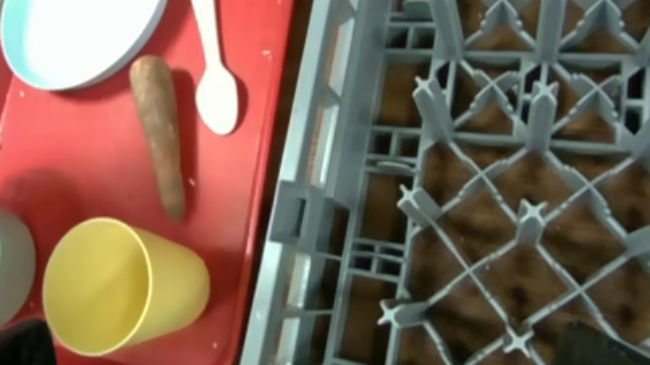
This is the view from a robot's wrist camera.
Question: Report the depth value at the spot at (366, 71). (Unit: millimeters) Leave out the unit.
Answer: 320

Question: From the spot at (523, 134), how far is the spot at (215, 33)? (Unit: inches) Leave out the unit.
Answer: 9.3

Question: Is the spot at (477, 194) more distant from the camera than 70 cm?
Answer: No.

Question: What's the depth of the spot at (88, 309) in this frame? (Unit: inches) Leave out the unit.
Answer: 12.6

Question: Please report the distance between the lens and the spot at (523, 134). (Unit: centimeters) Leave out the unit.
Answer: 30.5

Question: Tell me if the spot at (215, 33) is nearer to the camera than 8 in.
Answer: No.

